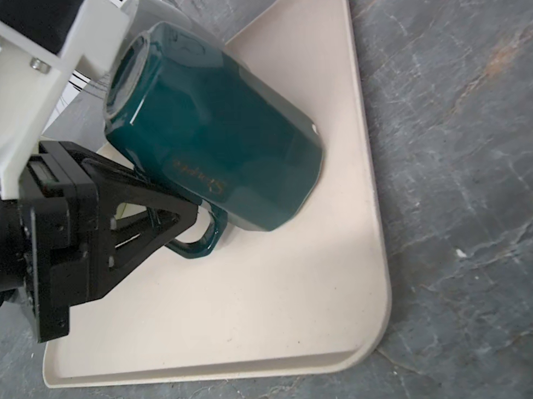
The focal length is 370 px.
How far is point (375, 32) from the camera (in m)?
0.24
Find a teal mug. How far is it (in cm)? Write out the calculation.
Location: (218, 137)
Opposite edges: (139, 169), (276, 92)
Size in pixels = √((276 − 139)² + (169 − 92)²) = 157 px
Actual size ≈ 8.5 cm
Distance from the camera = focal length × actual size ÷ size in pixels = 370 × 8.5 ÷ 157 = 20.0 cm
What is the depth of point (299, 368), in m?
0.19
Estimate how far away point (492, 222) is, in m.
0.16
